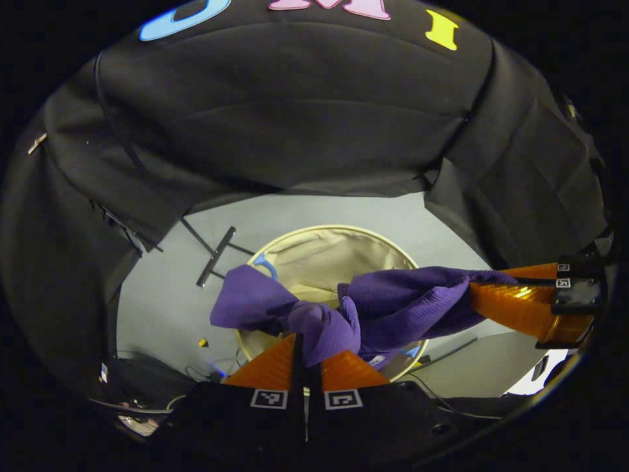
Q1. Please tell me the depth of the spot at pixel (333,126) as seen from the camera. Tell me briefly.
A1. It's about 488 millimeters away.

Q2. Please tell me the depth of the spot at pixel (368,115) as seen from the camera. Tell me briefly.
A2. It's about 446 millimeters away.

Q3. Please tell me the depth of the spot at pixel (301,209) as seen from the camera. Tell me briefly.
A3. It's about 907 millimeters away.

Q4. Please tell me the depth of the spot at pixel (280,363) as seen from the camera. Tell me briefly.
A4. It's about 92 millimeters away.

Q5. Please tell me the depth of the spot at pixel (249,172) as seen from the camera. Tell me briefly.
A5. It's about 655 millimeters away.

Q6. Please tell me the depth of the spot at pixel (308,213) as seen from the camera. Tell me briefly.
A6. It's about 900 millimeters away.

